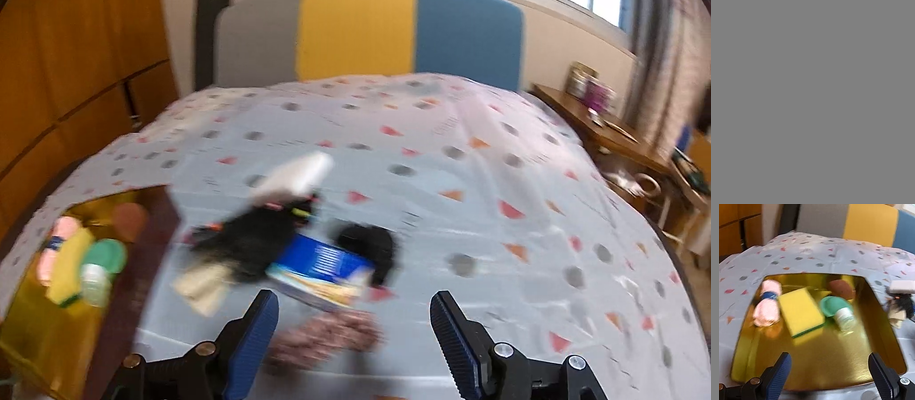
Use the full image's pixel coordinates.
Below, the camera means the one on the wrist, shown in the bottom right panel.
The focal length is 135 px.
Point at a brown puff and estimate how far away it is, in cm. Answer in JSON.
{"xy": [840, 288], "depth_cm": 32.5}
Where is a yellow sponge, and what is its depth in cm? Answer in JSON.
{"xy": [800, 313], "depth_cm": 26.3}
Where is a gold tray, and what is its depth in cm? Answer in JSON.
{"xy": [824, 357], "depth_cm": 24.2}
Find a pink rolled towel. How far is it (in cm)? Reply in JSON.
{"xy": [766, 306], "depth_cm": 25.8}
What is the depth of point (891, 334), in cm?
23.7
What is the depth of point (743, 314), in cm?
28.3
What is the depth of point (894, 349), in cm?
22.3
